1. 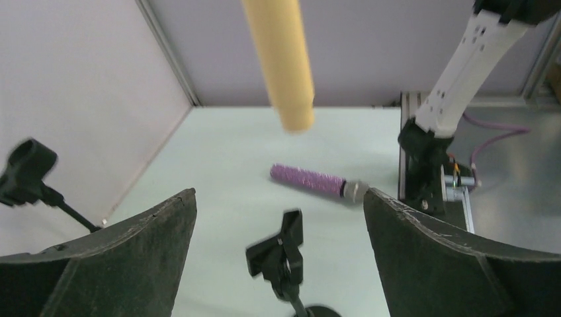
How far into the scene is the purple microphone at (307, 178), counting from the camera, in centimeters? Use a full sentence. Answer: Judging by eye, the purple microphone at (307, 178) is 65.0 cm from the camera.
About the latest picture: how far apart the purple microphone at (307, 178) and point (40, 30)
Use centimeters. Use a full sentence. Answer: The actual distance between the purple microphone at (307, 178) and point (40, 30) is close to 66.3 cm.
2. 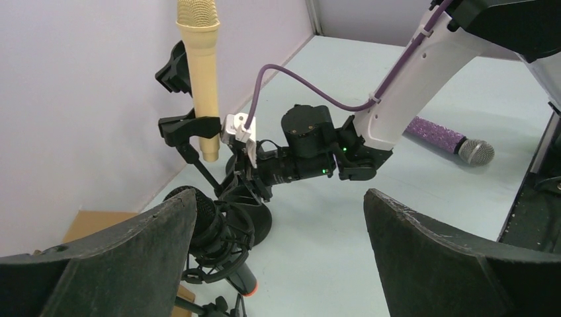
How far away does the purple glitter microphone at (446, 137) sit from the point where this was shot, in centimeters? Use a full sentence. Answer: The purple glitter microphone at (446, 137) appears at a camera distance of 57.0 cm.
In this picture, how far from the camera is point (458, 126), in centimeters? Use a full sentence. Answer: The distance from the camera to point (458, 126) is 61.6 cm.
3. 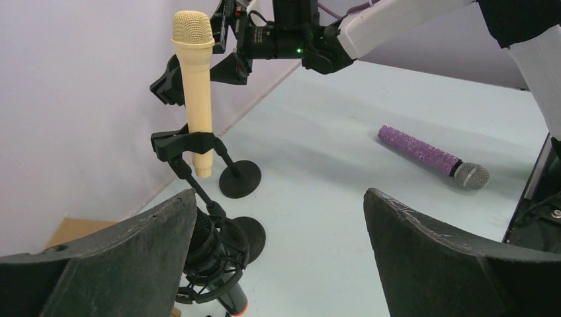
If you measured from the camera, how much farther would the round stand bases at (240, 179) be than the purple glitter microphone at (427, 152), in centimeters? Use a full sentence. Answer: Subtracting the depth of the purple glitter microphone at (427, 152) from that of the round stand bases at (240, 179) gives 10.6 cm.
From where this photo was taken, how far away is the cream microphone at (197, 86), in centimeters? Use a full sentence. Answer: The z-distance from the camera to the cream microphone at (197, 86) is 36.0 cm.
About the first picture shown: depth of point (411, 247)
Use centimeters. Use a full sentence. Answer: Looking through the camera, point (411, 247) is about 9.5 cm away.
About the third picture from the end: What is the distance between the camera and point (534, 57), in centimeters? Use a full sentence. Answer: The camera is separated from point (534, 57) by 67.2 cm.
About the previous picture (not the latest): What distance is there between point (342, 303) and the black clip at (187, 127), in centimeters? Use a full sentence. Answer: distance from point (342, 303) to the black clip at (187, 127) is roughly 37.9 cm
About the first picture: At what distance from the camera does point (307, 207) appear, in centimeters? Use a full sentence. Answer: The distance between the camera and point (307, 207) comes out to 63.6 cm.
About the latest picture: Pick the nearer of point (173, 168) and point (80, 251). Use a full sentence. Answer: Looking at point (173, 168) and point (80, 251), what sits nearer the lens is point (80, 251).
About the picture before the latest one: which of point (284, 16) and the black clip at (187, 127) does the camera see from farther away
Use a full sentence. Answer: Comparing point (284, 16) with the black clip at (187, 127), the object at greater depth is point (284, 16).
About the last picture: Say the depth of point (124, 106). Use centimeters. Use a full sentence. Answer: Along the camera's viewing axis, point (124, 106) is 64.8 cm out.
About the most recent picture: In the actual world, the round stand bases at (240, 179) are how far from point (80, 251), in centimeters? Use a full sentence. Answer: Measured in 3D, the distance from the round stand bases at (240, 179) to point (80, 251) is 63.6 cm.
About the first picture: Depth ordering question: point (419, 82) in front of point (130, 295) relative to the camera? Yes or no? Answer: no
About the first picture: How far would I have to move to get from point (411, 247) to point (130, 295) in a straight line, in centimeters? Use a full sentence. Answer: The straight-line distance between point (411, 247) and point (130, 295) is 9.1 cm.
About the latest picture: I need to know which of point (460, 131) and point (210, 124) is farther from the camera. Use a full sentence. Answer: Depth comparison of point (460, 131) and point (210, 124): the farther is point (460, 131).
